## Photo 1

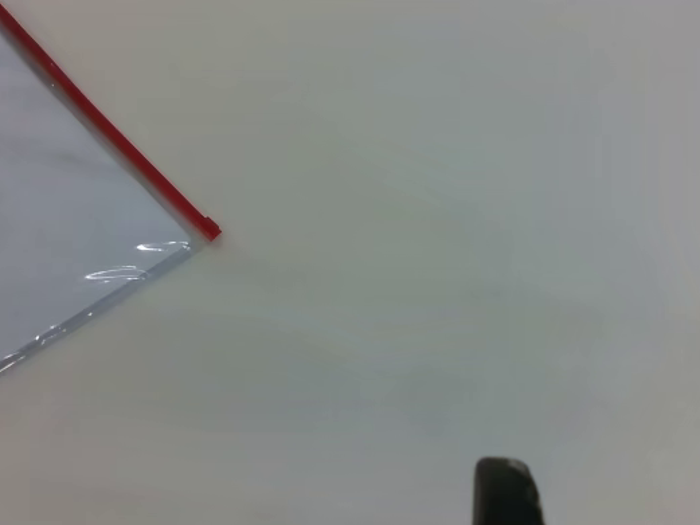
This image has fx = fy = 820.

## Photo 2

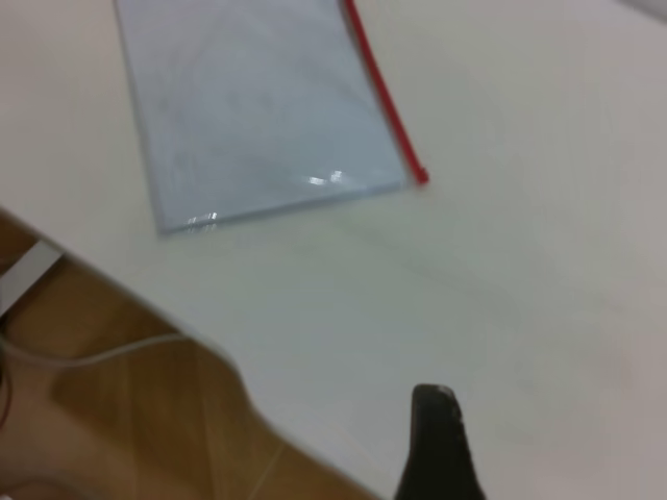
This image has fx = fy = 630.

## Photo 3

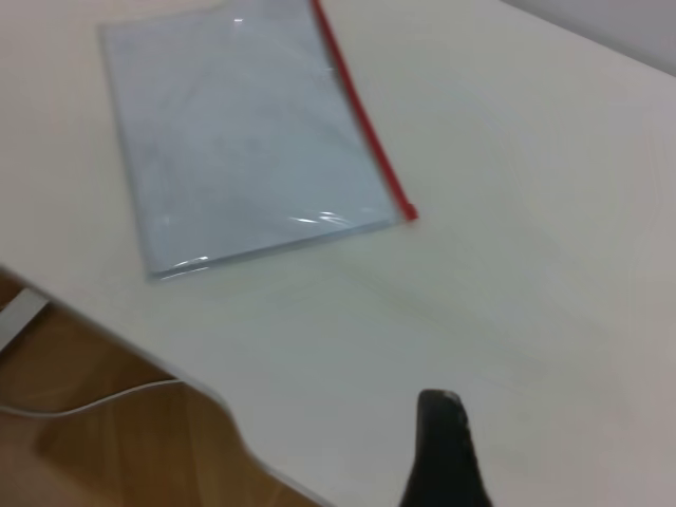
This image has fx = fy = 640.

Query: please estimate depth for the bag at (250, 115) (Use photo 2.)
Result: 22.9 in
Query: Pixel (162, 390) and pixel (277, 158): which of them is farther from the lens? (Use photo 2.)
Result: Pixel (162, 390)
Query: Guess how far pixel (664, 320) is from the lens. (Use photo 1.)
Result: 21.5 in
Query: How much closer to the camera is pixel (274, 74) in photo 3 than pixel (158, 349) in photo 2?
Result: 23.4 in
